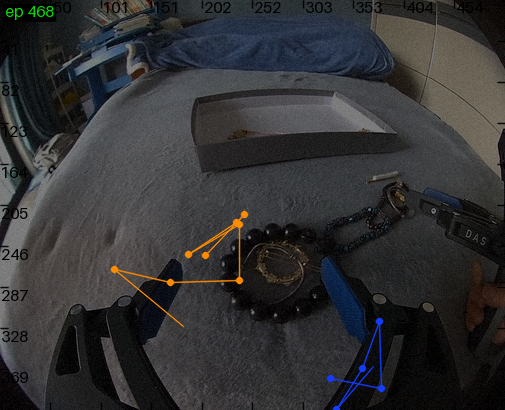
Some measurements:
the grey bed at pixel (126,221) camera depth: 0.169m
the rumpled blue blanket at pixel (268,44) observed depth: 0.660m
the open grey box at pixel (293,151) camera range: 0.211m
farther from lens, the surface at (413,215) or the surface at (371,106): the surface at (371,106)
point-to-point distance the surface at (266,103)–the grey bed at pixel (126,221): 0.311m
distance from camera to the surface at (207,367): 0.091m
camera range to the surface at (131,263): 0.139m
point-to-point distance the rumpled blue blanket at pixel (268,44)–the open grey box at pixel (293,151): 0.829m
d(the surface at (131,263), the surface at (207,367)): 0.105m
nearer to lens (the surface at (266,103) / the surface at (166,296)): the surface at (166,296)
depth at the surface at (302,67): 0.712m
